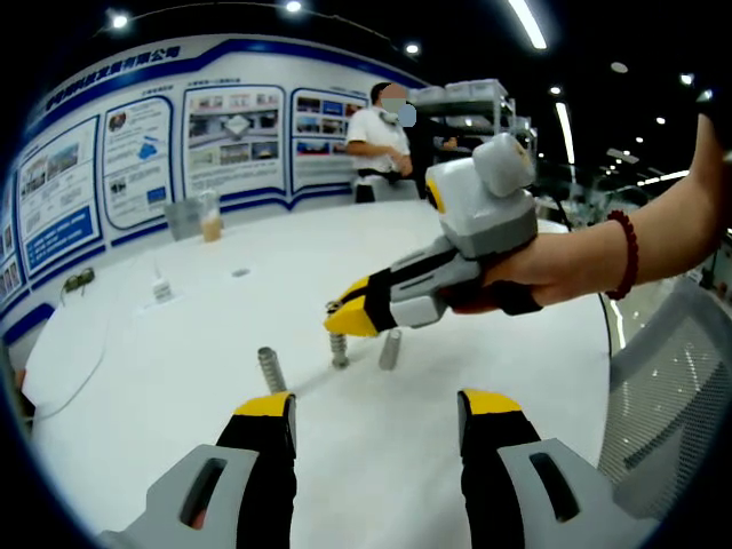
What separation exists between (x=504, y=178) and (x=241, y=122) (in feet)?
7.421

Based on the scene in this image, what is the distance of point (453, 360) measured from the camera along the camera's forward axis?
236 millimetres

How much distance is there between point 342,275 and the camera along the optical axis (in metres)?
0.438

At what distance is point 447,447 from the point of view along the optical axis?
0.146m

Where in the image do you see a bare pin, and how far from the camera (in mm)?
[389,349], 245 mm

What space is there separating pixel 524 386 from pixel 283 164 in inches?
93.03

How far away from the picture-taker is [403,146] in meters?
1.505

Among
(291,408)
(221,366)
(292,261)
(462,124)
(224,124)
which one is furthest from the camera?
(462,124)

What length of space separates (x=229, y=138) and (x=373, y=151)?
128.7cm

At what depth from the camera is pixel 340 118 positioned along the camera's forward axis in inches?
84.85

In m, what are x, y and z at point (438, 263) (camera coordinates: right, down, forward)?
(0.055, -0.014, 0.195)

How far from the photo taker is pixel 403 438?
6.20 inches

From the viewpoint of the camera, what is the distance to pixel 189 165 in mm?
1385

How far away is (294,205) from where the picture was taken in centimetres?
223.2

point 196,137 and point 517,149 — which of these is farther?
point 196,137

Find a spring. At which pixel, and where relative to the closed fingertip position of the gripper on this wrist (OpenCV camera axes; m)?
(271, 368), offset (-0.082, 0.011, 0.055)

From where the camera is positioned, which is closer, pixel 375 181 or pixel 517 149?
pixel 517 149

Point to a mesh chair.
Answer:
(675, 390)

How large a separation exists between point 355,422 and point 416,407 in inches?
2.12

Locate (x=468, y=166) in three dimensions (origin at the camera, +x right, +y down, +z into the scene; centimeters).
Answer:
(6.1, -7.2, 13.3)
